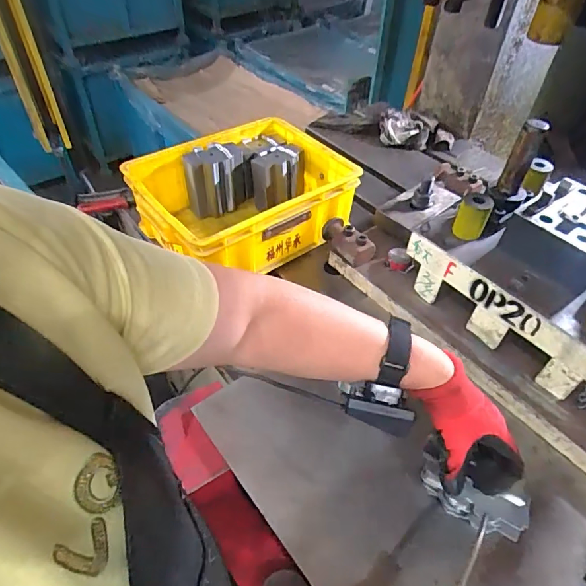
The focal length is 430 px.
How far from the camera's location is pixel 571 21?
45.4 centimetres

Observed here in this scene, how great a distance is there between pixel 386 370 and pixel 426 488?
18.7cm

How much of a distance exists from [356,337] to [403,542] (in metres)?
0.245

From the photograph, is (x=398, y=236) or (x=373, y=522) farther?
(x=398, y=236)

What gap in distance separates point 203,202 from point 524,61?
100.6 cm

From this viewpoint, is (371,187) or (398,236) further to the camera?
(371,187)

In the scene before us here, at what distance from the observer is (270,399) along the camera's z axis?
59.6 centimetres

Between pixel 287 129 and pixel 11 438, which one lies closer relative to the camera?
pixel 11 438

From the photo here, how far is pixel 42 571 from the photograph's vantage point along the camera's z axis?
18.0 cm

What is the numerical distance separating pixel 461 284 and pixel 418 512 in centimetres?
31.1

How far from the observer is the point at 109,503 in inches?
9.01

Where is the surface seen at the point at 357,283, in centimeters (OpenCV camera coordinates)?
(11.3, -1.7, 74.5)

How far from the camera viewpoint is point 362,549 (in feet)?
1.537

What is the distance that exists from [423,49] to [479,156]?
0.549 m

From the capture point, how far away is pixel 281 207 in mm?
698

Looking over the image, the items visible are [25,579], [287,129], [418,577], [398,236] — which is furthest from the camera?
[287,129]

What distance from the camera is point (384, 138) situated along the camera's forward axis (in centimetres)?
116.6

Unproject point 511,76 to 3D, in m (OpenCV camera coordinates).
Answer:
(0.612, -0.608, 1.202)

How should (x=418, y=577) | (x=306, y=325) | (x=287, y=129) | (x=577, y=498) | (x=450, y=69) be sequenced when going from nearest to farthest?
(x=306, y=325) → (x=418, y=577) → (x=577, y=498) → (x=287, y=129) → (x=450, y=69)

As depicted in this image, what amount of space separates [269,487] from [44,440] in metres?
0.360

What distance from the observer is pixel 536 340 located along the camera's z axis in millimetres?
557

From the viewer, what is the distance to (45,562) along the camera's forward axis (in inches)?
7.15

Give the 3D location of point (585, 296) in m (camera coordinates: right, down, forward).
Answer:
(0.383, 0.004, 0.561)
